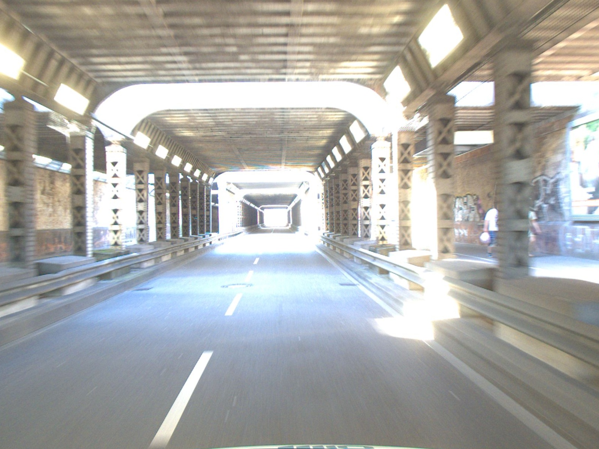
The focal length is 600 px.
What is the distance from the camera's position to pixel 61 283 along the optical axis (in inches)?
447

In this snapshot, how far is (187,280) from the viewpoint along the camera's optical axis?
16865 millimetres

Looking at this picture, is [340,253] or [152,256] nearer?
[152,256]

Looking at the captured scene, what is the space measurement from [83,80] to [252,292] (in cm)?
585

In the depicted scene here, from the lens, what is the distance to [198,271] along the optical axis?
64.0ft

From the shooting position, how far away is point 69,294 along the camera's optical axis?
12.0m

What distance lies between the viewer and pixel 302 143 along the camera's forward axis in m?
27.1

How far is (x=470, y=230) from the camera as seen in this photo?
28.6 m

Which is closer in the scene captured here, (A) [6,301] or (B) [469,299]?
(B) [469,299]

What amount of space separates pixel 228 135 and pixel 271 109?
228 inches

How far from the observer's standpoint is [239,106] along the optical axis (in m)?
17.8

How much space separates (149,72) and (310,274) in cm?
724

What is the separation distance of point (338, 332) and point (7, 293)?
5032 mm

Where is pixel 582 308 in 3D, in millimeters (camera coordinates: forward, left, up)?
(5259, -2449, -697)

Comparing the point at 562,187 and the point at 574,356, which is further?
the point at 562,187

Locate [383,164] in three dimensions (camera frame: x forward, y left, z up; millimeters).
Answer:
(17740, -2460, 1696)

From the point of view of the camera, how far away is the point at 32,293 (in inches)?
392

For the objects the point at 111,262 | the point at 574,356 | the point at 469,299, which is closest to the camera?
the point at 574,356

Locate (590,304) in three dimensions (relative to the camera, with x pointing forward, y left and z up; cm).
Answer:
(516, -247, -65)

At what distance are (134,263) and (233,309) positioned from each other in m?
7.37

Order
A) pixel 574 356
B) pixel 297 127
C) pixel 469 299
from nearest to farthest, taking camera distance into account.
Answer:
pixel 574 356 < pixel 469 299 < pixel 297 127

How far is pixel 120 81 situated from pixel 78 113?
1341 mm

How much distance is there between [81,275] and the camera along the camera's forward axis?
12574 millimetres
